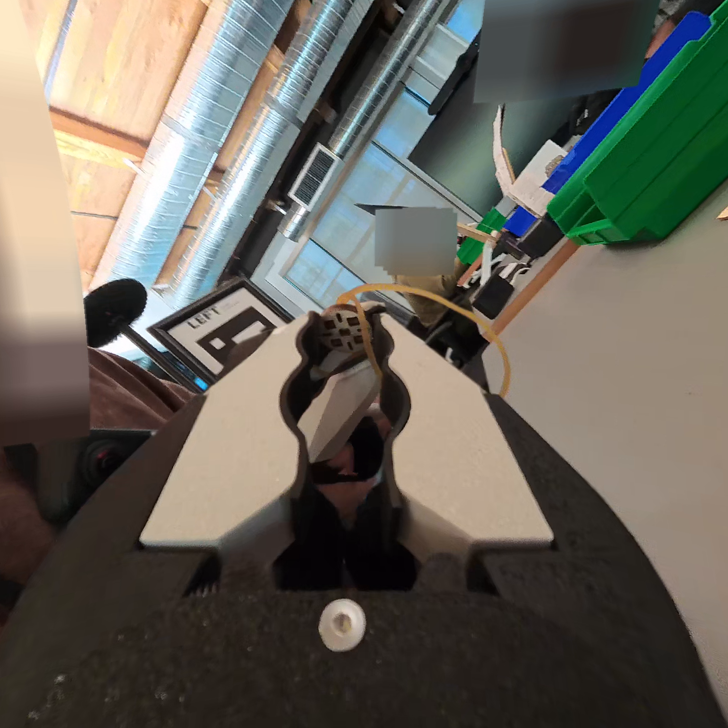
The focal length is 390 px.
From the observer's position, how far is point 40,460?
0.171 meters

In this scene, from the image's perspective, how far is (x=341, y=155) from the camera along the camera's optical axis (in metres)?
4.541

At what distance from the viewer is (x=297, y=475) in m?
0.074

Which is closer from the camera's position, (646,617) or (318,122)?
(646,617)

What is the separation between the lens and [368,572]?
0.799 feet

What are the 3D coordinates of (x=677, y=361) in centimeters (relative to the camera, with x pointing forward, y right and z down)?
(25.0, 19.5, -0.2)

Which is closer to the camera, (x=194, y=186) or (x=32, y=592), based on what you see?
(x=32, y=592)

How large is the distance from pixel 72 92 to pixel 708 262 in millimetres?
3493

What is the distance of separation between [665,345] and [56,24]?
3.325 m

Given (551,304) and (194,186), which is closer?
(551,304)

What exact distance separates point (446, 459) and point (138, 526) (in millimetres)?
57

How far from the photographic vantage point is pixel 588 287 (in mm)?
506

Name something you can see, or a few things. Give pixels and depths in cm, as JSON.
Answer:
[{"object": "smooth pale grey table", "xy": [638, 421], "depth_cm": 24.2}]

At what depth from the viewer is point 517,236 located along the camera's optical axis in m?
1.768

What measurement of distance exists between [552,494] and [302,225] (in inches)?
204.31

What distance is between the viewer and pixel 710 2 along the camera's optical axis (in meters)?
0.797

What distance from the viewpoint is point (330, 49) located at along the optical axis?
3100 millimetres

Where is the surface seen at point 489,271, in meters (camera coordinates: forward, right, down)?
(1.269, 0.403, -0.299)
